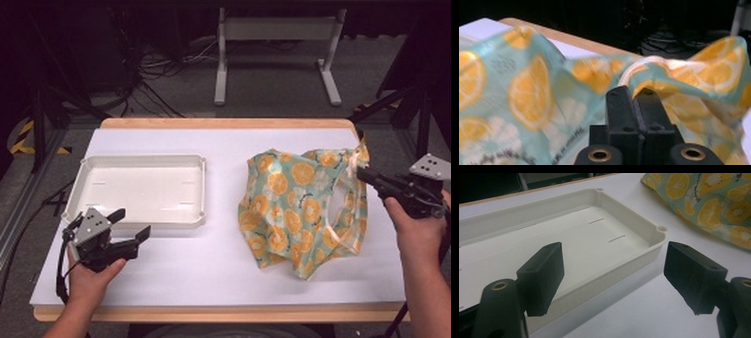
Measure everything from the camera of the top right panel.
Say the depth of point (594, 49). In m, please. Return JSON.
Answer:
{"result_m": 0.59}
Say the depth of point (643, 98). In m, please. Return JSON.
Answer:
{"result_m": 0.10}
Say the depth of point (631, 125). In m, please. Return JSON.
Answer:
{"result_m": 0.08}
